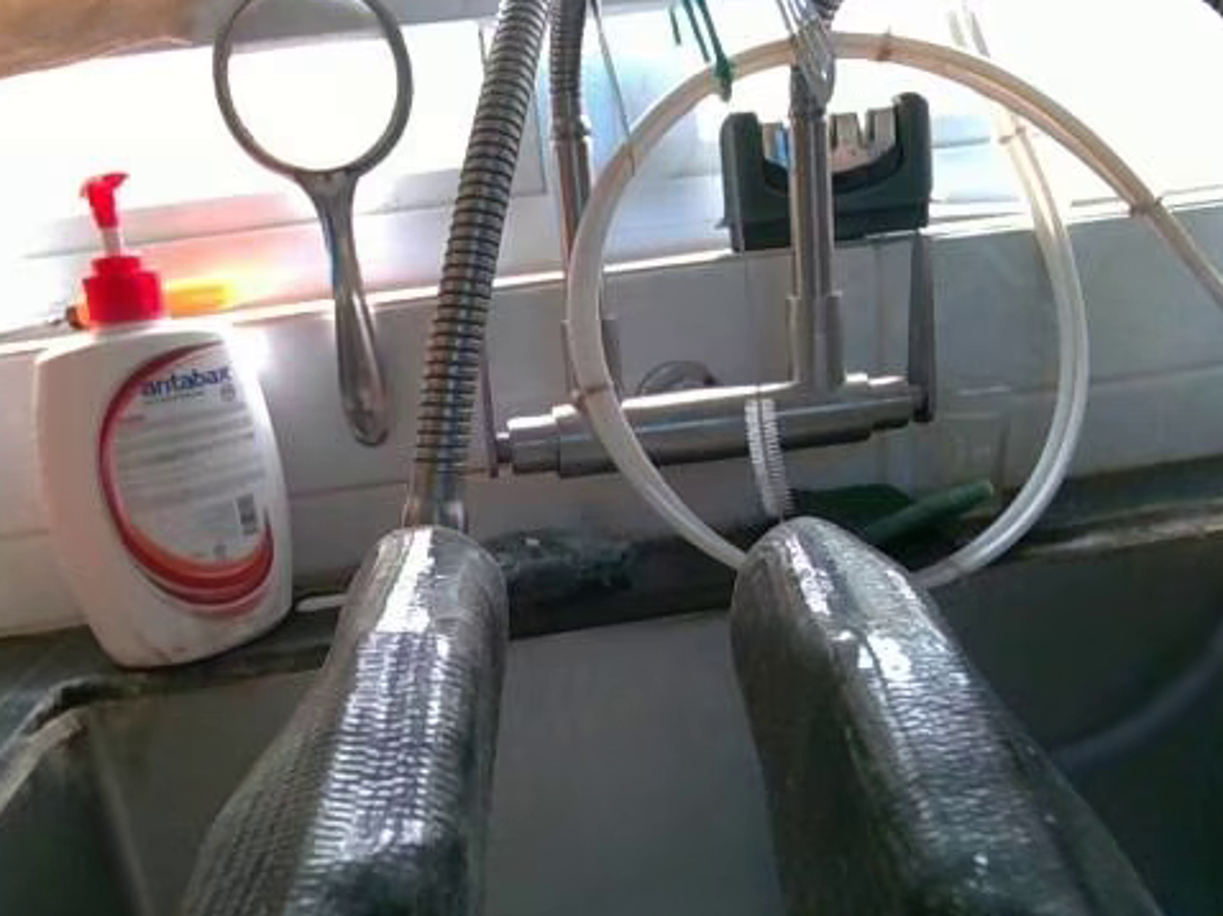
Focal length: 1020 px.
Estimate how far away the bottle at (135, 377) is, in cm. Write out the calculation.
True size ≈ 19.3 cm
Edge pixels: (87, 183), (206, 657)
Size in pixels = √((206 - 87)² + (657 - 183)²) = 489 px
Depth = focal length × true size / size in pixels = 1020 × 19.3 / 489 = 40.3 cm
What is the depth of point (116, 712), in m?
0.41
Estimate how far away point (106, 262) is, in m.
0.40
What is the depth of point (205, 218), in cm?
51.4
